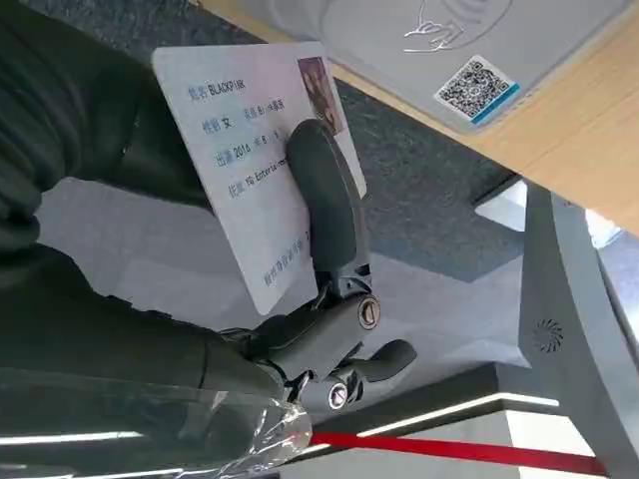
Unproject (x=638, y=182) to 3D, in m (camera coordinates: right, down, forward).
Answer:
(0.195, -0.035, 0.252)

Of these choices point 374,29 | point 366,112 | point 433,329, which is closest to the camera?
point 374,29

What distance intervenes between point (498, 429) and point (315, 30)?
3214 mm

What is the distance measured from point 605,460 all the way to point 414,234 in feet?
3.006

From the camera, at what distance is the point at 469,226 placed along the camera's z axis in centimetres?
159.2

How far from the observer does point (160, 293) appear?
1.866m

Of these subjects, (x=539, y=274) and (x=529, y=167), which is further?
(x=539, y=274)

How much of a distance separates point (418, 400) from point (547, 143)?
350.0 cm

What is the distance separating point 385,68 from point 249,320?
2.112 m

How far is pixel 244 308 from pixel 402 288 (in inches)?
29.59

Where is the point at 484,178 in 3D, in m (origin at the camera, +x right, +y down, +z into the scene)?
(0.533, -0.198, 1.366)

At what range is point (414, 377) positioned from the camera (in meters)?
3.208

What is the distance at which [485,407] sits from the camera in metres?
2.930

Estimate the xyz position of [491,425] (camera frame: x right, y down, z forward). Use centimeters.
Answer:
(116.8, 126.3, 284.6)

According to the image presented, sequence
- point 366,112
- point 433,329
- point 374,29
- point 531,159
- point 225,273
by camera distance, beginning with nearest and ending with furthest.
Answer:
point 374,29
point 531,159
point 366,112
point 225,273
point 433,329

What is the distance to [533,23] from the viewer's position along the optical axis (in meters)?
0.136

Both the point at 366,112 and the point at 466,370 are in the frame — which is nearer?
the point at 366,112

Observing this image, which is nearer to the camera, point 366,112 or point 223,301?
point 366,112

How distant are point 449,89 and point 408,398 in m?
3.647

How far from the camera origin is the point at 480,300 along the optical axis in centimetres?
213.5

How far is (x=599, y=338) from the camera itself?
1070mm

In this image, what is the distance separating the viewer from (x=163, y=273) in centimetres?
173.7

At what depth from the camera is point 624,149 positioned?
230 mm
